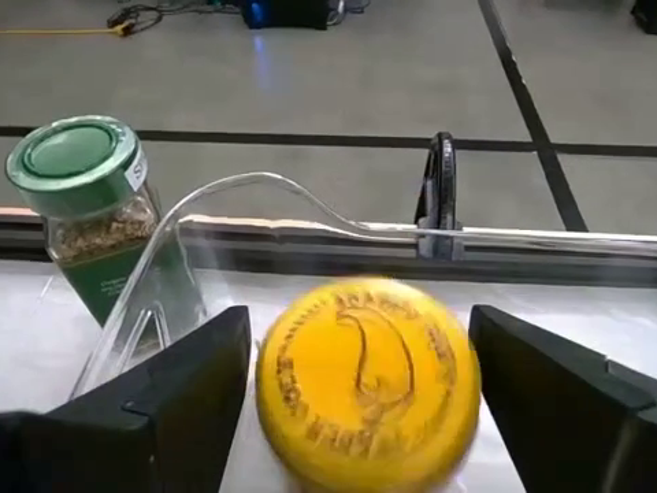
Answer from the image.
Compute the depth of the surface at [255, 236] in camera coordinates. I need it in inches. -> Close to 10.4 in.
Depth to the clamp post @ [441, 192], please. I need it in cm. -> It's roughly 24.7 cm from the lens.
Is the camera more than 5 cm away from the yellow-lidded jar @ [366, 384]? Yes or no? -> yes
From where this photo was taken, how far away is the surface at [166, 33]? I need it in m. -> The surface at [166, 33] sits about 2.434 m away.
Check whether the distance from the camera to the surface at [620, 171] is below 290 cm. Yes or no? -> yes
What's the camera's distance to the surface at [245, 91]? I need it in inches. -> It's roughly 80.2 in from the lens.
